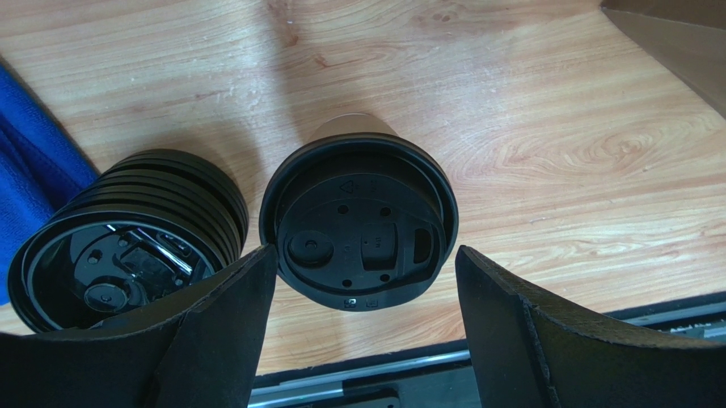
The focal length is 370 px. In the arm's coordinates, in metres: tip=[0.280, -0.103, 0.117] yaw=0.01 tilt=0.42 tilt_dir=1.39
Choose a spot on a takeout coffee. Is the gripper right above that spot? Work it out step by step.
Takeout coffee: at (358, 229)
Spot straight below the gripper: (366, 254)
Gap right in the image: about -0.003 m
Gap up in the image: about 0.012 m
Image right, in the arm's axes = (cos(yaw), sin(yaw)) = (cos(0.01), sin(0.01)) = (1.000, 0.010)
Image up, in the arm's axes = (-sin(yaw), cos(yaw)) = (-0.010, 1.000)
Move = gap right * image right + gap up * image up = -0.003 * (1.000, 0.010) + 0.012 * (-0.010, 1.000) = (-0.003, 0.012) m
New position = tip + move = (0.280, -0.103) + (-0.003, 0.012) = (0.277, -0.091) m
Length of the move = sqrt((-0.003)^2 + 0.012^2) = 0.012 m
Lined up (within 0.02 m)? 0.012 < 0.02, so yes
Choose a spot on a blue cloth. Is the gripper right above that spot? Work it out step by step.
Blue cloth: at (34, 144)
Spot straight below the gripper: (366, 254)
Gap right in the image: about -0.191 m
Gap up in the image: about 0.018 m
Image right, in the arm's axes = (cos(yaw), sin(yaw)) = (cos(0.01), sin(0.01)) = (1.000, 0.010)
Image up, in the arm's axes = (-sin(yaw), cos(yaw)) = (-0.010, 1.000)
Move = gap right * image right + gap up * image up = -0.191 * (1.000, 0.010) + 0.018 * (-0.010, 1.000) = (-0.191, 0.016) m
New position = tip + move = (0.280, -0.103) + (-0.191, 0.016) = (0.089, -0.087) m
Length of the move = sqrt((-0.191)^2 + 0.016^2) = 0.192 m
Lined up (within 0.02 m)? 0.192 >= 0.02, so no
